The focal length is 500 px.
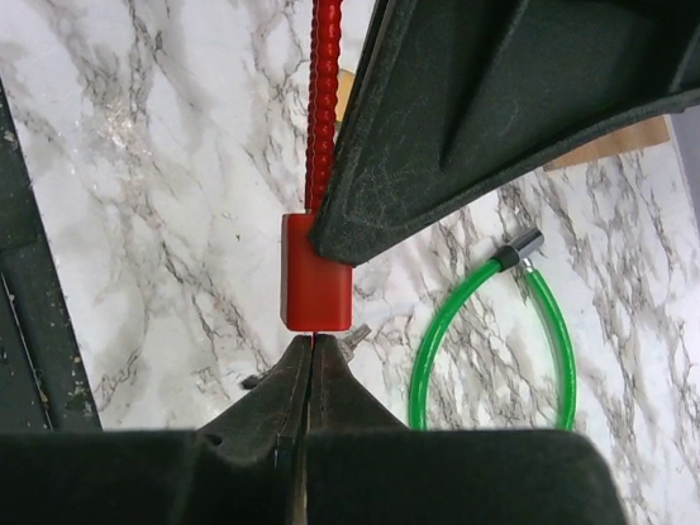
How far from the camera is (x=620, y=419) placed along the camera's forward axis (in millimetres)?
526

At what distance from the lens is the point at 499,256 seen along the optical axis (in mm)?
457

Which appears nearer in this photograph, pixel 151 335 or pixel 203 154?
pixel 151 335

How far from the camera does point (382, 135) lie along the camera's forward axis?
11.5 centimetres

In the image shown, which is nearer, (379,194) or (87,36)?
(379,194)

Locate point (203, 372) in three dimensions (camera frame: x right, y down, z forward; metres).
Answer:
(-0.100, 0.075, 0.332)

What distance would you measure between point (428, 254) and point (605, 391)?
0.260 metres

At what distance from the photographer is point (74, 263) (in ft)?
0.999

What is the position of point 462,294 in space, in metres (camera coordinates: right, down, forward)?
(0.098, 0.028, 0.436)

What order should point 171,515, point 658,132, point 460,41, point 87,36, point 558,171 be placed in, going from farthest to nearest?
1. point 658,132
2. point 558,171
3. point 87,36
4. point 460,41
5. point 171,515

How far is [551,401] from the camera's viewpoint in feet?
1.579

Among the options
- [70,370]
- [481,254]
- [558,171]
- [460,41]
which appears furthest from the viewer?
[558,171]

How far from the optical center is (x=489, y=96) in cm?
11.3

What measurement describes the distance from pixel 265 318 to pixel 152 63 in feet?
0.640

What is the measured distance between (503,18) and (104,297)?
0.288 metres

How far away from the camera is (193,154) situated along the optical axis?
1.149 ft

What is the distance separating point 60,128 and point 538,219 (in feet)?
1.394

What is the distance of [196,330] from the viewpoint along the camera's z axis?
13.16 inches

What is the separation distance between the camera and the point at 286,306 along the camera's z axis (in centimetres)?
12.9

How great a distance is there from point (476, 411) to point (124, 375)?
11.50 inches

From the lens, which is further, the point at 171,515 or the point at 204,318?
the point at 204,318

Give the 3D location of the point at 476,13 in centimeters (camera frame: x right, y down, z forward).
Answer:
(2.7, -5.3, 10.8)

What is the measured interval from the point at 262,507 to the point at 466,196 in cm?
9.0
